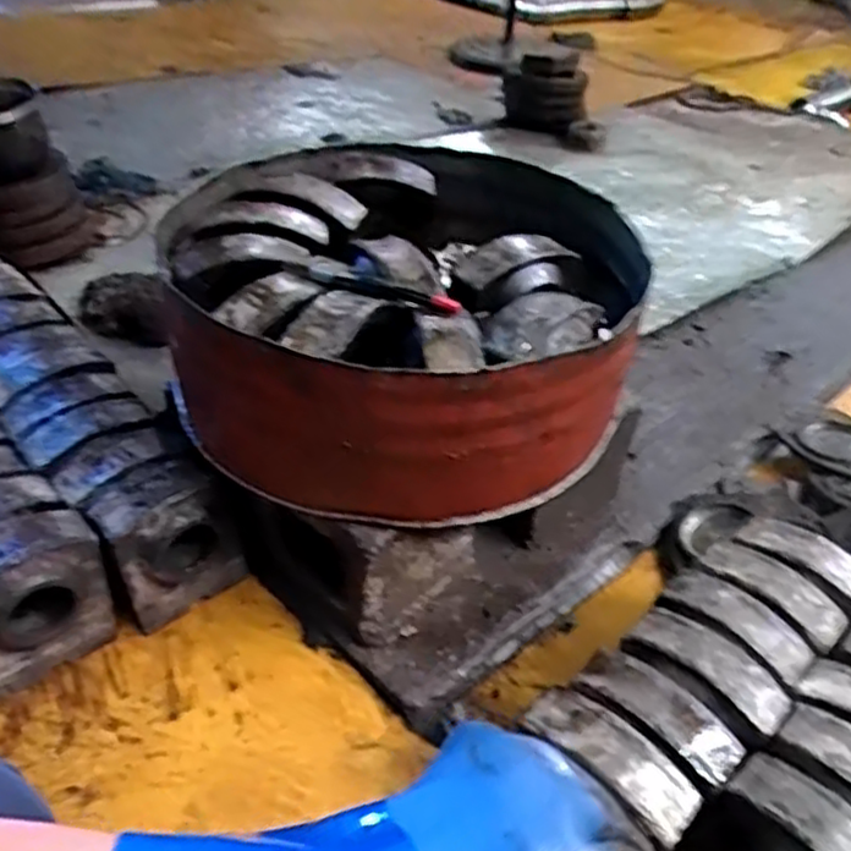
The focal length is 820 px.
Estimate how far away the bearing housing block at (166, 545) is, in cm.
94.7
